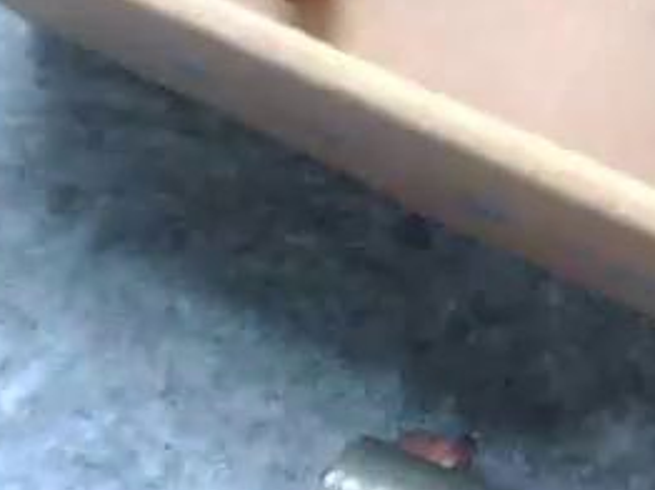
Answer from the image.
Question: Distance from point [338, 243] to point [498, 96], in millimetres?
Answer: In the real scene, point [498, 96] and point [338, 243] are separated by 34 millimetres, point to point.

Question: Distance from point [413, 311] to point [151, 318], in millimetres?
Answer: In the real scene, point [151, 318] and point [413, 311] are separated by 42 millimetres, point to point.

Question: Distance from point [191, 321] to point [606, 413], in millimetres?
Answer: In the real scene, point [606, 413] and point [191, 321] are separated by 67 millimetres, point to point.

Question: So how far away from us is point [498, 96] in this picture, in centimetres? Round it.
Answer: Point [498, 96] appears at a camera distance of 17 centimetres.

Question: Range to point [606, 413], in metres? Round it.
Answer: The estimated depth of point [606, 413] from the camera is 0.16 metres.

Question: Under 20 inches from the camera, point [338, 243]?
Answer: Yep

